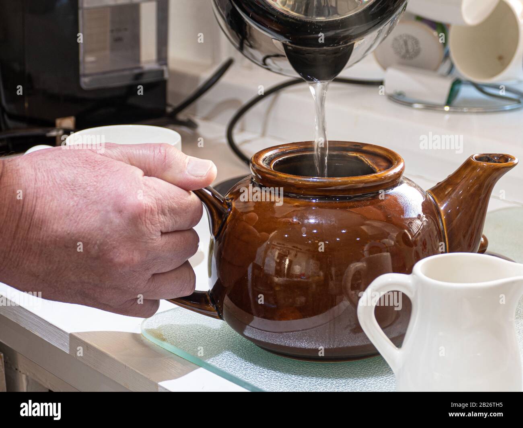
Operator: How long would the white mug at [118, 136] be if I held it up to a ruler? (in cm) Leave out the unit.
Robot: 11.1
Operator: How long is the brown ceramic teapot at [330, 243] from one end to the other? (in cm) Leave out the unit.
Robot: 19.9
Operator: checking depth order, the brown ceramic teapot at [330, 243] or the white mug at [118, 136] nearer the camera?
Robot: brown ceramic teapot
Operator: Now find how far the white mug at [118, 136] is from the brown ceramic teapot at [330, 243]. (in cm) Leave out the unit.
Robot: 25.1
